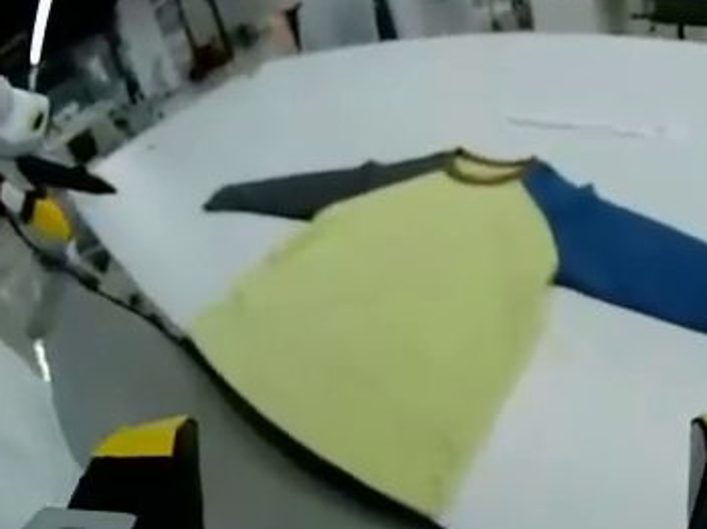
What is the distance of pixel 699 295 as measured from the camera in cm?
28.7

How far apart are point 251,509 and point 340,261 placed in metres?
0.29

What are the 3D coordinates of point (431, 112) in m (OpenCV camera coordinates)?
(0.143, -0.295, 0.783)

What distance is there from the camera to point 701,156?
1.380 ft

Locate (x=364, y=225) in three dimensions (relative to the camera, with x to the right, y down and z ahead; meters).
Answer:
(0.014, -0.050, 0.547)

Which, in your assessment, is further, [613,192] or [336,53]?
[336,53]

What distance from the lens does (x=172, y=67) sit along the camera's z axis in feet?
17.43

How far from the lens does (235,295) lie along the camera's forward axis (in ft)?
1.74

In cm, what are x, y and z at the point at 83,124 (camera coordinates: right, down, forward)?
(-373.3, -174.1, 472.7)

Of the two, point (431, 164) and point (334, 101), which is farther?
point (334, 101)

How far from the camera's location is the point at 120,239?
33.32 inches

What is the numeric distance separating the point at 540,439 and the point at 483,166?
0.39 metres

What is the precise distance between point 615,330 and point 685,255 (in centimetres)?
12.2

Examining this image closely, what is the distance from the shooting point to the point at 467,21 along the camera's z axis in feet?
9.57

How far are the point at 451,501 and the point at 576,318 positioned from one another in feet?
0.62

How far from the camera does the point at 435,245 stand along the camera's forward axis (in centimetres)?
47.1

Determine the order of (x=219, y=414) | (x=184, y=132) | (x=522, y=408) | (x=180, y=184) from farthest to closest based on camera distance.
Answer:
(x=184, y=132)
(x=180, y=184)
(x=219, y=414)
(x=522, y=408)

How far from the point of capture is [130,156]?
1.47 metres

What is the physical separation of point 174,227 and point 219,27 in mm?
5931

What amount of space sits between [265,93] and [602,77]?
42.47 inches

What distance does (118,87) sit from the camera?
4.92 m

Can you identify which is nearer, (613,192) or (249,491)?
(249,491)

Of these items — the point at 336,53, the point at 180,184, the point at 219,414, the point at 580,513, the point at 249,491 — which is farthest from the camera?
the point at 336,53
